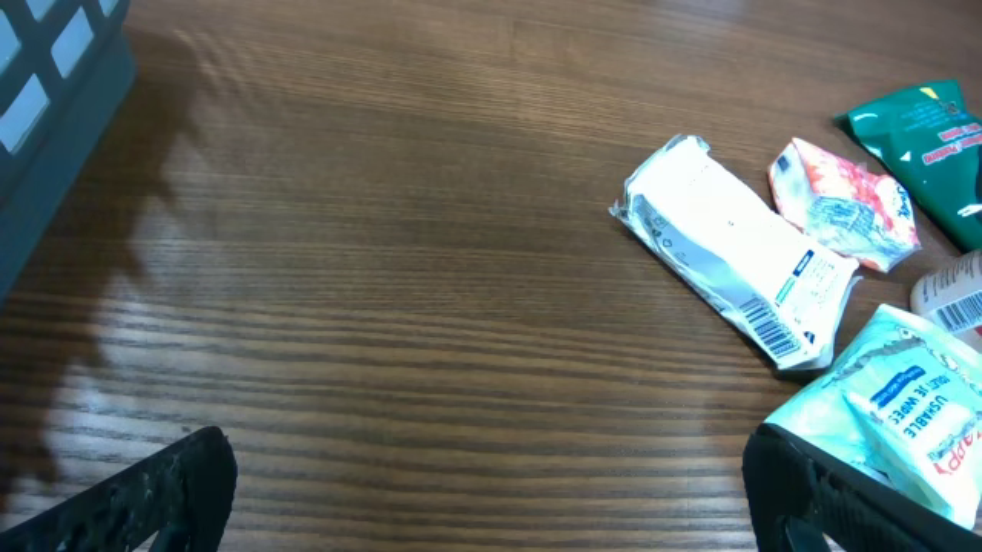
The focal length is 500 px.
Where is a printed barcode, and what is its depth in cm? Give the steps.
Location: (775, 336)
Opposite edges: (747, 302), (789, 353)
Apparent span = √((789 - 747)² + (353 - 302)²) = 66 px
True span ≈ 2.9 cm
Depth = focal length · true span / apparent span = 500 · 2.9 / 66 = 22.0 cm
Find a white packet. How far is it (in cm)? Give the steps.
Location: (769, 276)
Opposite edges: (648, 160), (835, 331)
Apparent span = √((835 - 648)² + (331 - 160)²) = 253 px
True span ≈ 11.9 cm
Depth = focal length · true span / apparent span = 500 · 11.9 / 253 = 23.5 cm
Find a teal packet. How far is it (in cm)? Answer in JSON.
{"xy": [915, 128], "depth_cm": 33.8}
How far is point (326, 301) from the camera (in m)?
0.21
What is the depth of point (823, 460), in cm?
7.8
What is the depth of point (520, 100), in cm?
29.6
